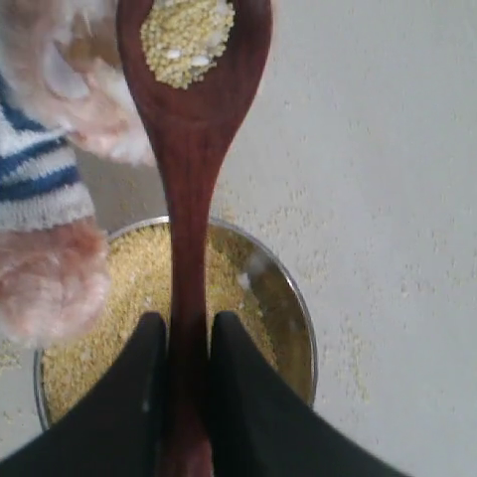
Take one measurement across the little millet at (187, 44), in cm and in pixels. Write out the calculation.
True size ≈ 1.9 cm
Edge pixels: (142, 44), (226, 44)
Size in the image = 226 - 142 = 84 px
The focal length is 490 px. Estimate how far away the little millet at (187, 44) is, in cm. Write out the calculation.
Distance from the camera = focal length * true size / size in the image = 490 * 1.9 / 84 = 11.1 cm
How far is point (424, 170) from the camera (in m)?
0.364
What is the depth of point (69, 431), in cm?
6.9
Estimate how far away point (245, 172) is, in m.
0.324
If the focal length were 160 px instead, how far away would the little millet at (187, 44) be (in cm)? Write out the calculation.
Distance from the camera = focal length * true size / size in the image = 160 * 1.9 / 84 = 3.6 cm
